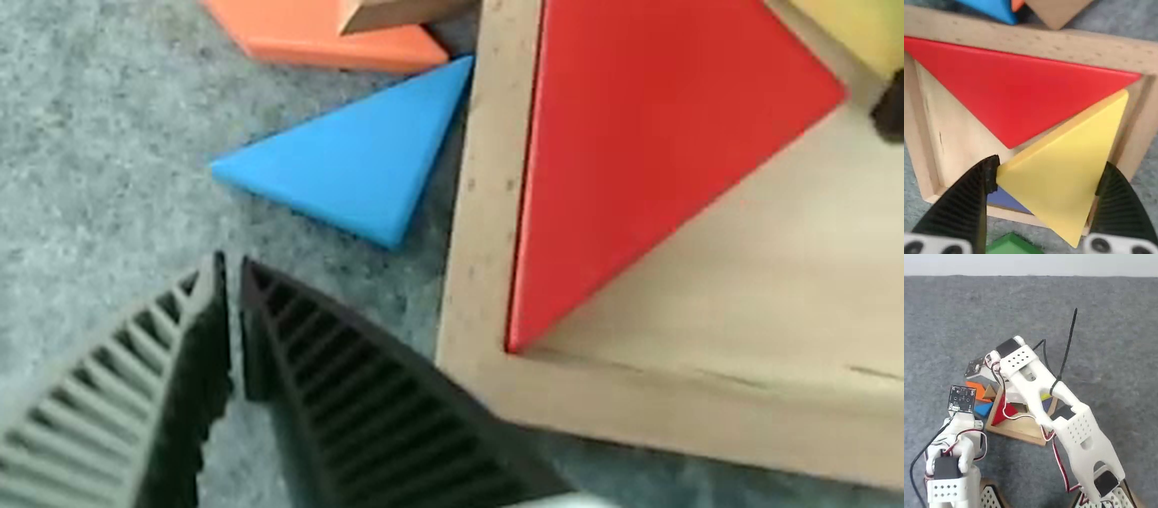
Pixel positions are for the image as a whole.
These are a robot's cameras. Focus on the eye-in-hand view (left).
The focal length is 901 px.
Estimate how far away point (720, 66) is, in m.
0.14
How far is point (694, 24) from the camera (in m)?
0.15
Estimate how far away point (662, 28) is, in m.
0.15
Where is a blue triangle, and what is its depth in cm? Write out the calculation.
Position in the image: (354, 157)
Edges: (339, 108), (397, 245)
Size in the image = sqrt((397 - 339)^2 + (245 - 108)^2) = 149 px
Real size: about 2.5 cm
Depth = focal length * real size / size in the image = 901 * 2.5 / 149 = 15.1 cm
